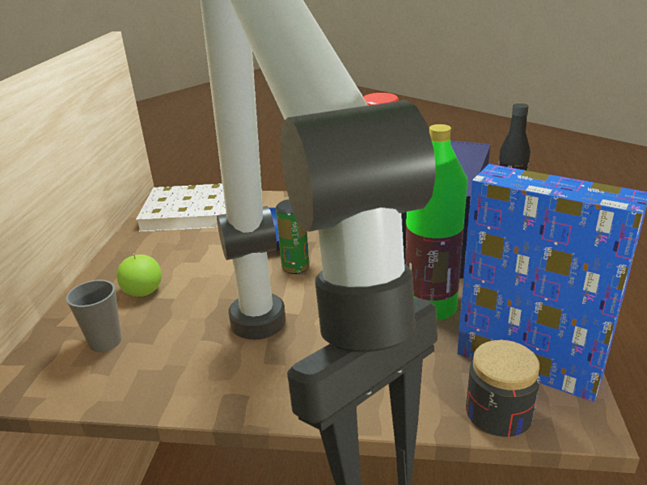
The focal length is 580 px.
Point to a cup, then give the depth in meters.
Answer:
(96, 315), 0.875 meters

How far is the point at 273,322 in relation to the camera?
0.918m

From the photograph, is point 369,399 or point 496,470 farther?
point 496,470

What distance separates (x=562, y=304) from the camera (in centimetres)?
73.7

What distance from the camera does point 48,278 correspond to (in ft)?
3.362

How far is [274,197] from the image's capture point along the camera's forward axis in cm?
137.6

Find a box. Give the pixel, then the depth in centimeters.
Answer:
(548, 270), 72.6 centimeters

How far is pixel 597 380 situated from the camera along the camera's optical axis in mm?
758

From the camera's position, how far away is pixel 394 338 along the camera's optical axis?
0.363m

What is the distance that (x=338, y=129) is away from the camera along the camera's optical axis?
1.076 ft

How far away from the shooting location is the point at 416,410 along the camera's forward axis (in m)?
0.437

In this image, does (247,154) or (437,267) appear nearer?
(247,154)

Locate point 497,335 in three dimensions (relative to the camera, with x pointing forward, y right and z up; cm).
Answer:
(81.4, 24.5, -13.0)

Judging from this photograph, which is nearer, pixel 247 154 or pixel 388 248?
pixel 388 248

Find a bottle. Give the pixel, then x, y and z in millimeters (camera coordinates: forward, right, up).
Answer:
(439, 230), at (861, 172, 17)

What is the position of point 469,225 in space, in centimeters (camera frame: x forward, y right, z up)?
(76.0, 19.1, 2.3)

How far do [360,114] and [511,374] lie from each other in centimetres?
47.4

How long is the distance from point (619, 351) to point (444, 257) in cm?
114.2

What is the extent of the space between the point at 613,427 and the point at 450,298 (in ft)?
0.959

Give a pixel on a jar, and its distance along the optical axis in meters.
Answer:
[502,388], 0.694 meters

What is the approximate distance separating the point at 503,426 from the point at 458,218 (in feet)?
0.987
